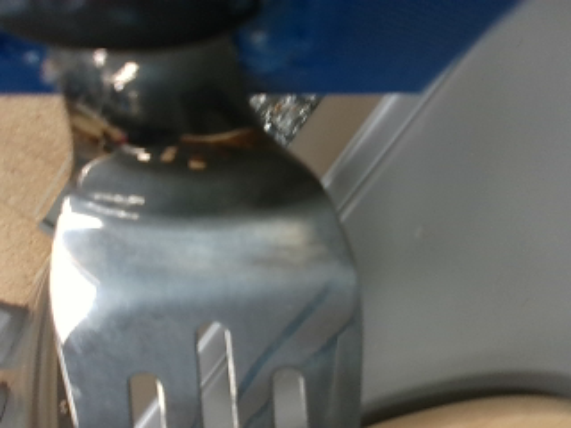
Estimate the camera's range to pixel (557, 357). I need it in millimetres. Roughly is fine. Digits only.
173
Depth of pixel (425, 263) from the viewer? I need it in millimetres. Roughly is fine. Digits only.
154
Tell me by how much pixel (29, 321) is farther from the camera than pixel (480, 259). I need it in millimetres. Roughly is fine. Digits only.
115
